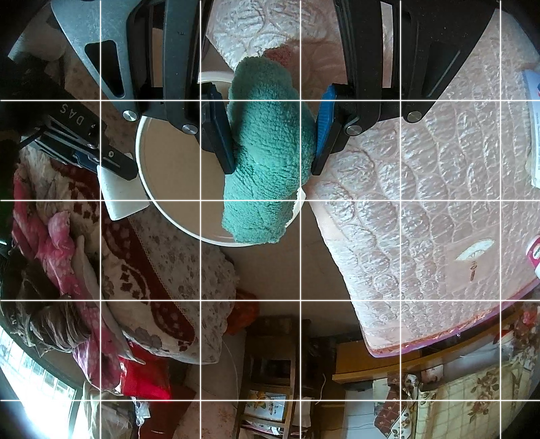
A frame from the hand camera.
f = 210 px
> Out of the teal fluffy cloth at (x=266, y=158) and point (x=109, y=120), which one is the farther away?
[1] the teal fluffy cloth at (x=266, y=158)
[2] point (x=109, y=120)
2
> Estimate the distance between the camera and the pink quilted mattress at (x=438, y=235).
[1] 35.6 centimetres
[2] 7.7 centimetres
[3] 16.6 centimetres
3
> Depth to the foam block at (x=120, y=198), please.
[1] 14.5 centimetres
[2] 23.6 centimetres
1
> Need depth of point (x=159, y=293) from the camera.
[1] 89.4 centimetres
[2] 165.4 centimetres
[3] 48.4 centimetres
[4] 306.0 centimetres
3
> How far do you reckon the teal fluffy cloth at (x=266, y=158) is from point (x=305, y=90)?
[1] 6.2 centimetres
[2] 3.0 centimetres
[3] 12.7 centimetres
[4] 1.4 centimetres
1
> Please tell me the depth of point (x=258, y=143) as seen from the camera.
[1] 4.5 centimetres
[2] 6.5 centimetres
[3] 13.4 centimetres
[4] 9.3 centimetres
4
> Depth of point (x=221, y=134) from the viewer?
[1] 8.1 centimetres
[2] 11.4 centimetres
1
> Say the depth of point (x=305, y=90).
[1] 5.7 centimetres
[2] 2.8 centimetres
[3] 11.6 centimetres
3
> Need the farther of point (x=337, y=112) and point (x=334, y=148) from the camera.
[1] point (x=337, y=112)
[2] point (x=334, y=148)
2
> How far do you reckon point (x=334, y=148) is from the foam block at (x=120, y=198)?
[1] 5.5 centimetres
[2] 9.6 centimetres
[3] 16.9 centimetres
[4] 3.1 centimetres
3
